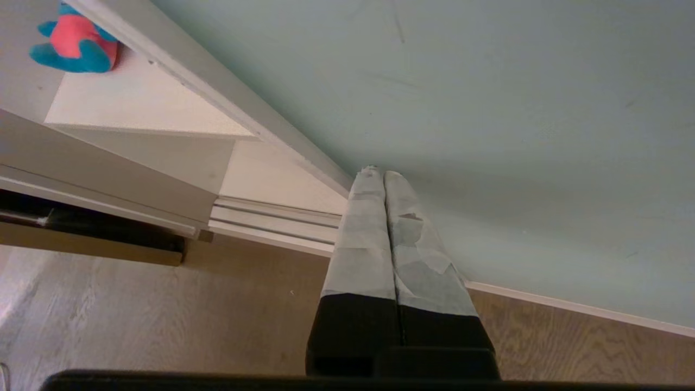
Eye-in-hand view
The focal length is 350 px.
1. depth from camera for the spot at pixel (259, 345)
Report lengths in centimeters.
Roughly 93.1 cm.
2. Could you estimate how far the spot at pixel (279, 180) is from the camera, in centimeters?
It's roughly 96.0 cm from the lens.
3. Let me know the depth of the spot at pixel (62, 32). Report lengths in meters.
Close to 0.518 m.
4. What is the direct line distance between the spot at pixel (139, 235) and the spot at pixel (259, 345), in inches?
I get 20.0 in.
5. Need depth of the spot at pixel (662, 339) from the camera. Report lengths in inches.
Looks like 25.7 in.
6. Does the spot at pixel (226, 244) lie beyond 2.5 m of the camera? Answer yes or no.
no
